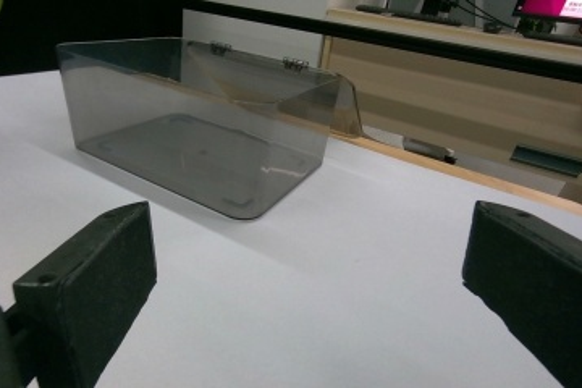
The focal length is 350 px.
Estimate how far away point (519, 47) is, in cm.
110.2
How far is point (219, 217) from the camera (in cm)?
28.8
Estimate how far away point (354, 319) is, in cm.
21.4
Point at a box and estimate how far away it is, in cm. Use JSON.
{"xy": [207, 117], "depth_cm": 25.6}
